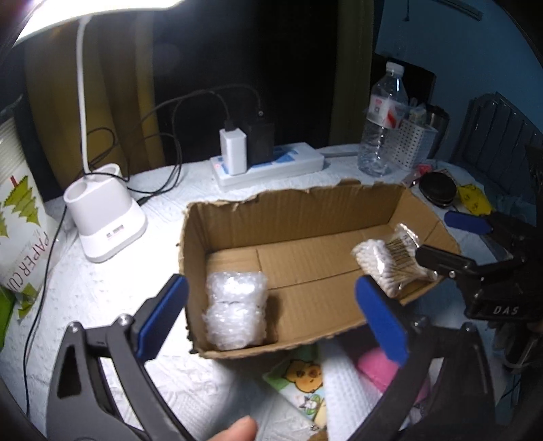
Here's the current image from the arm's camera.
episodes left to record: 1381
> What is the direct line distance between the white table covering seen at [112, 295] and the point at [308, 96]? A rough figure will do. Reply in plain English.
It comes to 90 cm.
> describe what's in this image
An open cardboard box with bubble-wrapped items inside sits on a white-covered table, with black gripper fingers in front and a lamp, water bottle and other clutter around it.
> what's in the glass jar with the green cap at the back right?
It's a clear plastic bottle with a white cap.
> Estimate how far the point at [406, 106] lies from the point at [173, 78] in the physical scene. A rough figure will do. Reply in plain English.
Estimated: 58 cm.
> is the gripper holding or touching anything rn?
The near gripper's fingers are open and don't appear to be holding anything.
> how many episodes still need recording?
1381 episodes
